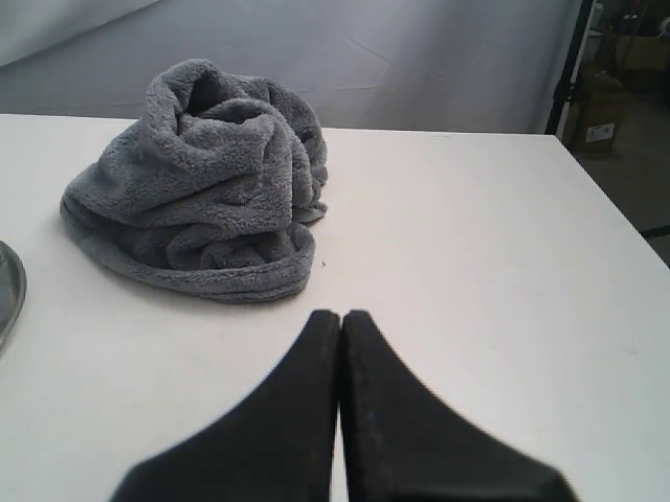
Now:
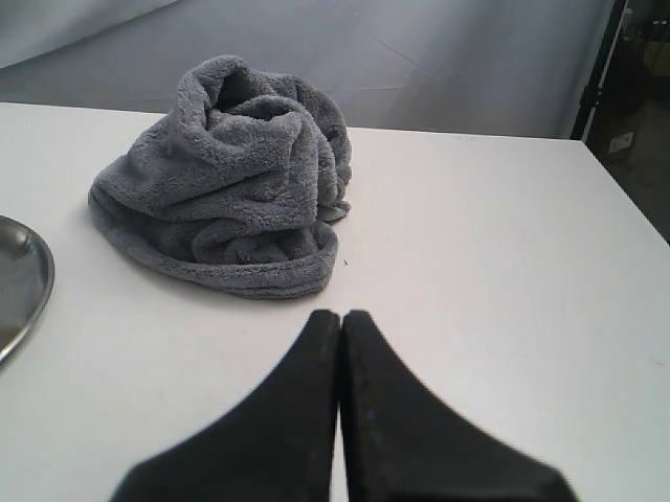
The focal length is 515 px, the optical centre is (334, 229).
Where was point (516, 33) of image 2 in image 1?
[489, 31]
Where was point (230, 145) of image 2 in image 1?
[202, 150]
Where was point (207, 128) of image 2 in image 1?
[178, 132]
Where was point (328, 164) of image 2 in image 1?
[302, 166]
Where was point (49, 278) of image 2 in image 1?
[21, 290]
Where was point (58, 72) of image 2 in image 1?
[29, 80]
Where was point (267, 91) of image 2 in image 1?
[239, 94]
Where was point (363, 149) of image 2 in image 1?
[340, 149]
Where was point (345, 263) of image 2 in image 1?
[323, 263]
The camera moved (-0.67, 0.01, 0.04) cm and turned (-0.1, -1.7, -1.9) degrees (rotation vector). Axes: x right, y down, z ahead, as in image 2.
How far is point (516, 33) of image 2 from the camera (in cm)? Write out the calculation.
In image 1: (489, 31)
Lens distortion: small
Corrected for the turn = (489, 31) rotated by (0.1, 1.7, 1.9) degrees = (513, 34)
Shift in x = 513 - 516 = -3 px, too small to triangulate
Estimated depth ≈ 103.7 cm
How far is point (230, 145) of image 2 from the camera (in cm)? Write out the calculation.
In image 1: (202, 150)
Lens distortion: small
Corrected for the turn = (202, 150) rotated by (0.1, 1.7, 1.9) degrees = (221, 146)
Shift in x = 221 - 230 = -9 px, too small to triangulate
Estimated depth ≈ 37.4 cm
